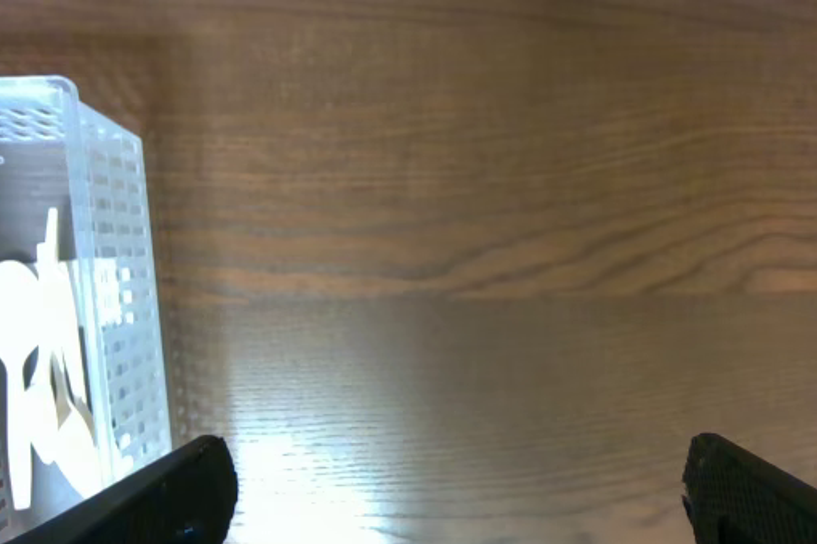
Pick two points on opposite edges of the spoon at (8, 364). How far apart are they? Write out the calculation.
Actual size: about 14.6 cm
Edge pixels: (8, 262), (8, 474)
Size in pixels = 474 - 262 = 212 px
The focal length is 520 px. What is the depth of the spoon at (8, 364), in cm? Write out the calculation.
Depth = focal length * actual size / size in pixels = 520 * 14.6 / 212 = 35.8 cm
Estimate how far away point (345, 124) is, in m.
0.36
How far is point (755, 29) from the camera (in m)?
0.38
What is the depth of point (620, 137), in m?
0.37
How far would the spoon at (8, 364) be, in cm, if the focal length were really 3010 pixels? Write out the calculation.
Depth = focal length * actual size / size in pixels = 3010 * 14.6 / 212 = 207.3 cm
